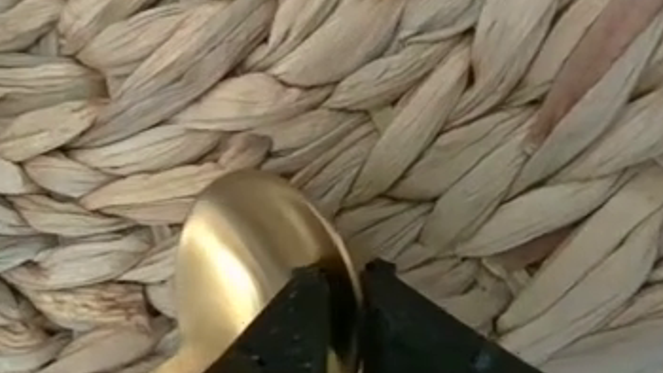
What depth does the camera see the spot at pixel <599, 264> at (millimeters)? Leave out the unit.
108
What is the Euclidean distance between the spot at pixel <239, 150> and the spot at pixel <163, 74> (millimeters)? Leave out the unit.
21
Find the depth of the spot at pixel <163, 74>. (in millimeters) Leave out the unit.
117
From this vantage point, how far off is the spot at pixel <493, 241> (millimeters)? Leave out the unit.
111
If I'm looking through this camera, how far away is the spot at pixel <177, 63> (millimeters)? Leave out the unit.
116
Estimate depth: the spot at pixel <239, 150>. (in millimeters) Leave out the unit.
117
what is distance of the spot at pixel <622, 364> to the camera
(in millimeters) Leave out the unit.
111
How far away does the spot at pixel <336, 144> sit from the point where this was shot (millimeters)? Leave out the unit.
115
